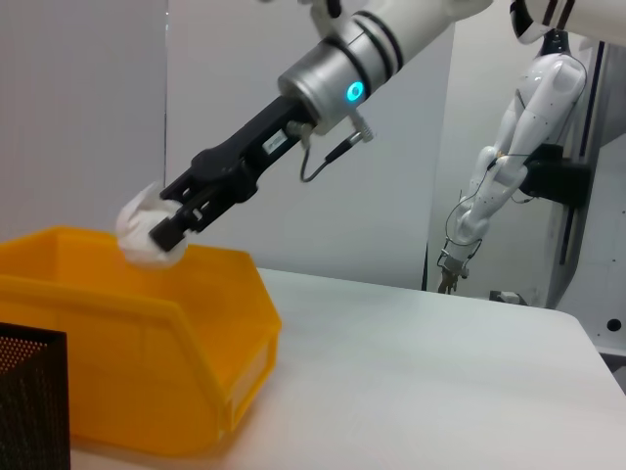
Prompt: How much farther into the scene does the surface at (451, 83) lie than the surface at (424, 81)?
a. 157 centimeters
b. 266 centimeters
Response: a

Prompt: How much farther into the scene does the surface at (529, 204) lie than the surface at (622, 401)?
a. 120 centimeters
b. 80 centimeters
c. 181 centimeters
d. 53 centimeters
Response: c

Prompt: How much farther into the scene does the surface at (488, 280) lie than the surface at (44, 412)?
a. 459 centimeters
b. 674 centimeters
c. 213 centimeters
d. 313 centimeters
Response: c

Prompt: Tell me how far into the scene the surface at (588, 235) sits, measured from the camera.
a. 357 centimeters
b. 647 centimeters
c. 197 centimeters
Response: c

